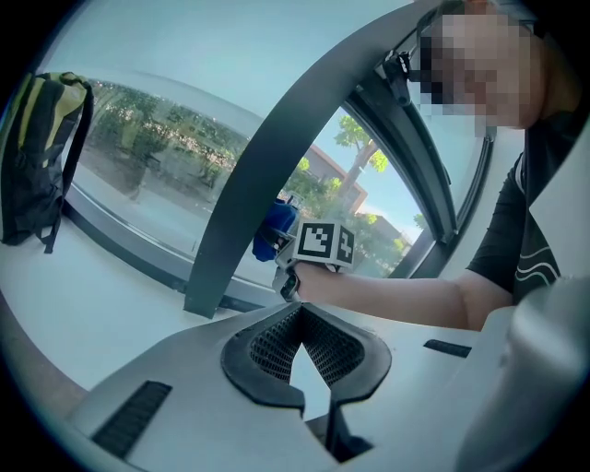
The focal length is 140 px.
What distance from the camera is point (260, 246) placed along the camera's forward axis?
301mm

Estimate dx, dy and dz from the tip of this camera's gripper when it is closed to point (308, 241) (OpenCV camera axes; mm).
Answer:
(8, -43, 97)

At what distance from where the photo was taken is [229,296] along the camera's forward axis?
1.086 feet

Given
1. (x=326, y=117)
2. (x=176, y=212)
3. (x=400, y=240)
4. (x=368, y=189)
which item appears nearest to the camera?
(x=326, y=117)

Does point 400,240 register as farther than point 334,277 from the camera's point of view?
Yes

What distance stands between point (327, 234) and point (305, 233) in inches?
1.37

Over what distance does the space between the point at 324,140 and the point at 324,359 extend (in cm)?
40.5

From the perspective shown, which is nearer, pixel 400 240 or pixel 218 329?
pixel 218 329

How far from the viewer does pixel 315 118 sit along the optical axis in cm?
17.5

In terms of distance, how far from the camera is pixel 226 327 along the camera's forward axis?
0.065 metres

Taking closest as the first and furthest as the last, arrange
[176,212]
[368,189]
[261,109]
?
1. [261,109]
2. [176,212]
3. [368,189]

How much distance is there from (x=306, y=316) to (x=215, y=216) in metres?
0.200

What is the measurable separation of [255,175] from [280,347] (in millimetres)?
207

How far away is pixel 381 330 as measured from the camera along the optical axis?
0.203 feet

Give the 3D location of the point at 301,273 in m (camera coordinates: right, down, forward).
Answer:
(0.007, 0.063, 0.224)

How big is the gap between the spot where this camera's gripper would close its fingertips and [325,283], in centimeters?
9.9

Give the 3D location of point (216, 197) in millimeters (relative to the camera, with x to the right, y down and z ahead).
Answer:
(-207, -95, 320)

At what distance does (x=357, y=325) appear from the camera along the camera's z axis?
6.9 centimetres

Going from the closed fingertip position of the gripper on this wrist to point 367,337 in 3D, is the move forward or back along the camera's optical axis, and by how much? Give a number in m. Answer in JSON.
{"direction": "back", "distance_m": 0.053}

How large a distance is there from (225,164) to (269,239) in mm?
203

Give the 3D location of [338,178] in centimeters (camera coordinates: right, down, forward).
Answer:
(11.7, -16.2, 37.3)

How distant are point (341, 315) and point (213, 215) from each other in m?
0.221

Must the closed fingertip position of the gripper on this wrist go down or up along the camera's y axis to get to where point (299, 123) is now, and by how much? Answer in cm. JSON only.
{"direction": "up", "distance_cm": 21.8}

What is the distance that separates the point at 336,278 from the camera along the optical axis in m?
0.194

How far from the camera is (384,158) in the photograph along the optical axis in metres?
0.363

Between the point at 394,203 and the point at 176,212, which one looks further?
the point at 394,203

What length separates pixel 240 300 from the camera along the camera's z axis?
0.345m
